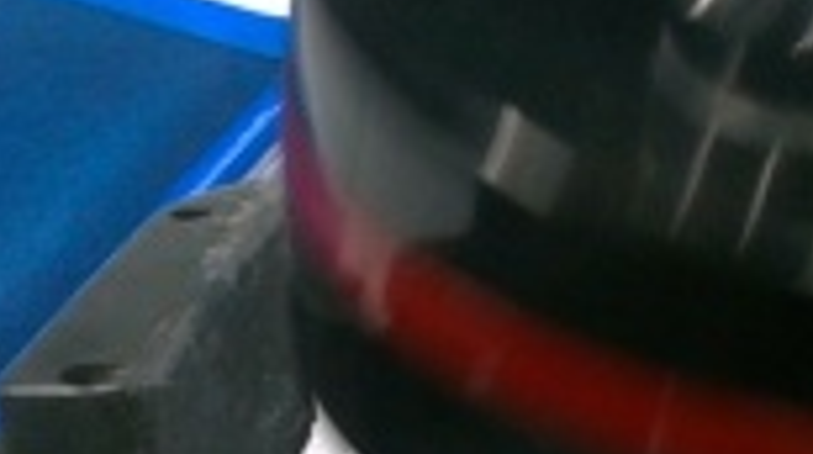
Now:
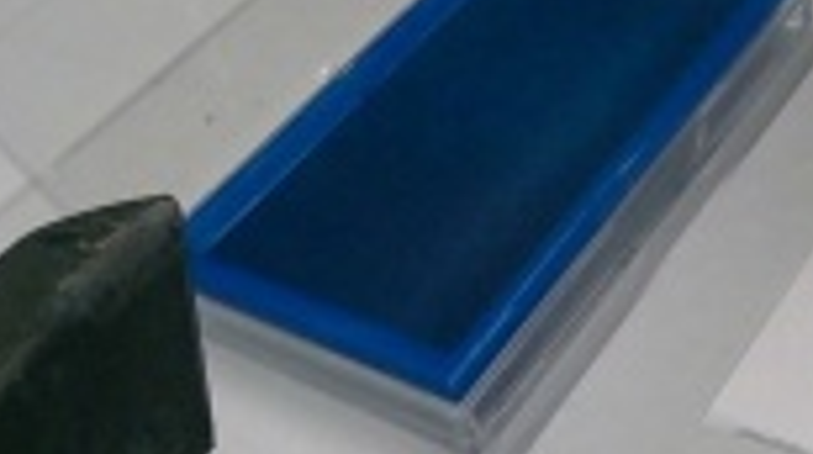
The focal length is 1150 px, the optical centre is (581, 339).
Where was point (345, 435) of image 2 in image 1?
out of view
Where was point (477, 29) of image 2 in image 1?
out of view
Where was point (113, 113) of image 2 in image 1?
out of view
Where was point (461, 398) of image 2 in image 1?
out of view
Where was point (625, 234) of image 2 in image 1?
hidden
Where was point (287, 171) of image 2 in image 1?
out of view
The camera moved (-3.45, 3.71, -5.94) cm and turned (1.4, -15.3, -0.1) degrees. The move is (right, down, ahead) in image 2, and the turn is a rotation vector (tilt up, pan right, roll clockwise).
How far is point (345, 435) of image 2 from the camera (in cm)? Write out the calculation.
In image 1: out of view, so can't triangulate
Depth by eye ~ 21.8 cm
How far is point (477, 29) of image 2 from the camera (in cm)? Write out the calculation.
In image 1: out of view, so can't triangulate
Depth by eye ~ 27.3 cm
